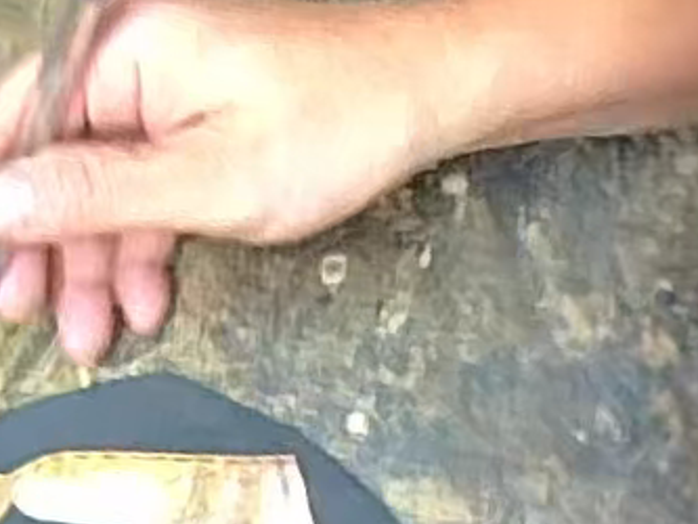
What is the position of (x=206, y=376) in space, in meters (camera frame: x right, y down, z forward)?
(-0.037, 0.030, 0.342)

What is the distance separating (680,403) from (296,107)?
13.4cm

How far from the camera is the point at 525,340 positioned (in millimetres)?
344

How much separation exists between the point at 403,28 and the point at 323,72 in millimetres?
23

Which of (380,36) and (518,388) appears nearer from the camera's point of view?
(380,36)

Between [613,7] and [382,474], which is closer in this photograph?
[613,7]

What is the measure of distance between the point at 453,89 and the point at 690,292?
10.2 centimetres

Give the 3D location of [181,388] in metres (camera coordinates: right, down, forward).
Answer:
(-0.044, 0.033, 0.338)

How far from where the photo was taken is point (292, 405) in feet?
1.110

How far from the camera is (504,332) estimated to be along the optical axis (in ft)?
1.133

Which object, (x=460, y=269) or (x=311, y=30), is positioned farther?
(x=460, y=269)

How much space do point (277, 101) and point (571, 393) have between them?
0.395 ft

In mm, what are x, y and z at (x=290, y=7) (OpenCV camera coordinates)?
(-13, -55, 282)

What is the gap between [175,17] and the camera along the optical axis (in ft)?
0.890

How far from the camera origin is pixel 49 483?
1.076 ft

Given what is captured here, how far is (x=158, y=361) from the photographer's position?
1.128ft

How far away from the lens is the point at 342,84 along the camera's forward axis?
275mm

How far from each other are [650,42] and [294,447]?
0.432 ft

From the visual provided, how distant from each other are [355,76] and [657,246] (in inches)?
4.59

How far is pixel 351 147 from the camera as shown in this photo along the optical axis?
0.915 feet

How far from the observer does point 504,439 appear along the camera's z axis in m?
0.336
